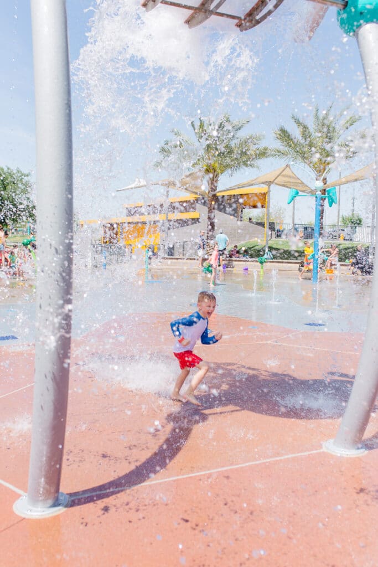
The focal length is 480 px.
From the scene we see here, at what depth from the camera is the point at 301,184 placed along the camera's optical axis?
24.3m

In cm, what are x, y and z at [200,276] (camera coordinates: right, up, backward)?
(43, 29, -1870)

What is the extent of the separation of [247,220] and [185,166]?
1094 inches

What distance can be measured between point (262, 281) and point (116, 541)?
1503 cm

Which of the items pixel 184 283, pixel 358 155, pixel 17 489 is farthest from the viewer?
pixel 184 283

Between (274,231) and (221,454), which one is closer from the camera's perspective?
(221,454)

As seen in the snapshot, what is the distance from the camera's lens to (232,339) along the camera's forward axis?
700 cm

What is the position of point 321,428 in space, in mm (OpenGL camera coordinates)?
(1027, -1128, -3715)

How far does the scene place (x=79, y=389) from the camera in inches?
180

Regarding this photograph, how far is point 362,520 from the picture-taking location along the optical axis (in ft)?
8.04

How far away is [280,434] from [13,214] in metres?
28.1

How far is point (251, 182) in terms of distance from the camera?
2380 centimetres

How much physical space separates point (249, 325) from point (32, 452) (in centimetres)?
598

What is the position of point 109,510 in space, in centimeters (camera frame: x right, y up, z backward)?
(-42, -120, -254)

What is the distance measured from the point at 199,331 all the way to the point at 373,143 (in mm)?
2069

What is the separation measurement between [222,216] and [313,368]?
29.1m

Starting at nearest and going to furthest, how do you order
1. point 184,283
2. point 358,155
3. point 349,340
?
point 358,155 < point 349,340 < point 184,283

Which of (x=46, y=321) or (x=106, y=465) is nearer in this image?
(x=46, y=321)

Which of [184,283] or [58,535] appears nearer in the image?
[58,535]

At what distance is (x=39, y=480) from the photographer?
249 centimetres

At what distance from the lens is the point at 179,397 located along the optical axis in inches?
169

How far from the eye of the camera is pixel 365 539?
2301mm

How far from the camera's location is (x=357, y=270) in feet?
67.2
